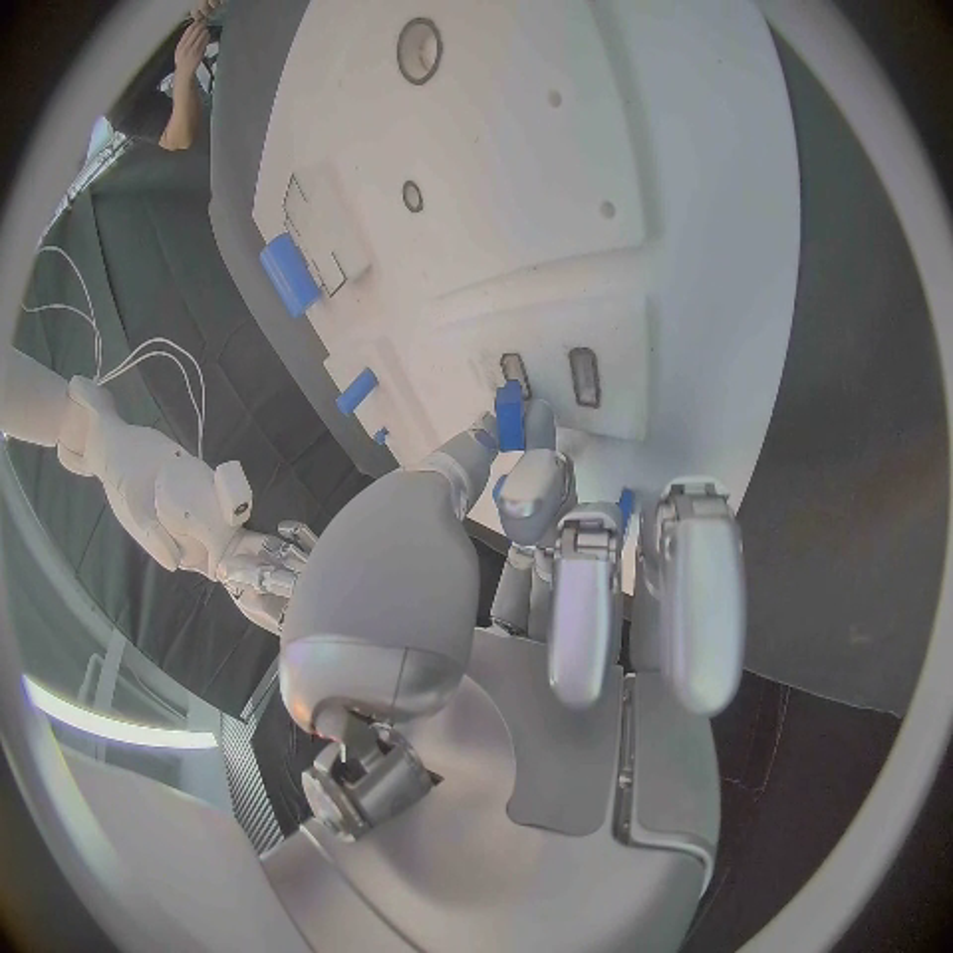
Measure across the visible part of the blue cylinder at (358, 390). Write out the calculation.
Physical size ≈ 3.8 cm
Endpoints: (340, 409), (375, 374)
Size in pixels = √((375 − 340)² + (409 − 374)²) = 49 px
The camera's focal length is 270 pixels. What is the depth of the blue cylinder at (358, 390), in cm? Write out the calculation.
Distance from the camera = focal length × physical size / size in pixels = 270 × 3.8 / 49 = 20.9 cm
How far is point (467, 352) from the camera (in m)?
0.14
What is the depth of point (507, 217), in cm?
8.1
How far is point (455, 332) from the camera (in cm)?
14.0
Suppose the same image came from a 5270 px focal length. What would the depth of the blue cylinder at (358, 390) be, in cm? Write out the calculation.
Distance from the camera = focal length × physical size / size in pixels = 5270 × 3.8 / 49 = 408.7 cm
